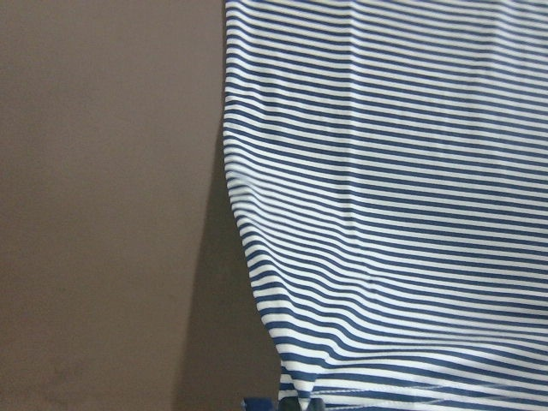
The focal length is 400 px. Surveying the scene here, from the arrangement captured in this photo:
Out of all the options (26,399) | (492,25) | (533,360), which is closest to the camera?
(26,399)

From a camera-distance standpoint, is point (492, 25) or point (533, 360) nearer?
point (533, 360)

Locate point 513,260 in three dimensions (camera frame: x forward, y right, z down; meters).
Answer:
(0.269, 0.162, 0.036)

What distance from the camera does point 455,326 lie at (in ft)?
0.837

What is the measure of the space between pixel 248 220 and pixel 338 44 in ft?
0.445

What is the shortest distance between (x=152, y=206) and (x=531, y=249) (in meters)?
0.253

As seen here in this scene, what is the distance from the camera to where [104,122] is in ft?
0.801

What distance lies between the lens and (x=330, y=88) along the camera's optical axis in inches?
10.50

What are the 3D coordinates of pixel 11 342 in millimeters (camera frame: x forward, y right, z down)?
(225, -149, 76)

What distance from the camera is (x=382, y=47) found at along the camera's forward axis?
0.898 feet

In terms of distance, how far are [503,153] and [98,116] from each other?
0.271 metres

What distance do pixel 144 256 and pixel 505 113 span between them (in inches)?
10.41

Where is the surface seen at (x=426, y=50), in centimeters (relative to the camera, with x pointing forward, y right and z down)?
(27.8, 10.6, -11.0)

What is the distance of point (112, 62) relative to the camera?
9.77 inches

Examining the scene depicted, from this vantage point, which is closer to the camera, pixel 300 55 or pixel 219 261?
pixel 219 261

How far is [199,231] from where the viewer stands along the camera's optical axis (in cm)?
24.6

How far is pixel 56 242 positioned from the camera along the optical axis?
0.767 feet

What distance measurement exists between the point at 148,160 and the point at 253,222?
7.6 centimetres

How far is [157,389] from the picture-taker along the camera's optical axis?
23.4cm

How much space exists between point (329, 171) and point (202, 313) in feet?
0.393

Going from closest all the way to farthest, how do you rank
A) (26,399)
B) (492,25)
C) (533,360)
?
(26,399) → (533,360) → (492,25)

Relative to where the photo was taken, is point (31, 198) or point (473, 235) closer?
point (31, 198)

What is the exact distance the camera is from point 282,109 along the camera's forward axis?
260 mm
